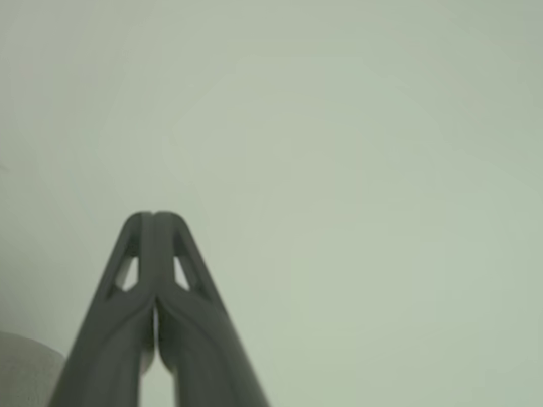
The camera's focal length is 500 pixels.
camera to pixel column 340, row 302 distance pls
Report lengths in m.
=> 1.02
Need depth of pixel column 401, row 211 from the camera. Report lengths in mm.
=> 910
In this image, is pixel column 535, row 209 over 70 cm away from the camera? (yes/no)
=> Yes
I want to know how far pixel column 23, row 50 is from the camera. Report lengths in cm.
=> 65
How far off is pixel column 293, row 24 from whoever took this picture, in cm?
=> 70
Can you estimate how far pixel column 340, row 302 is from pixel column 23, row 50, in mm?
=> 733
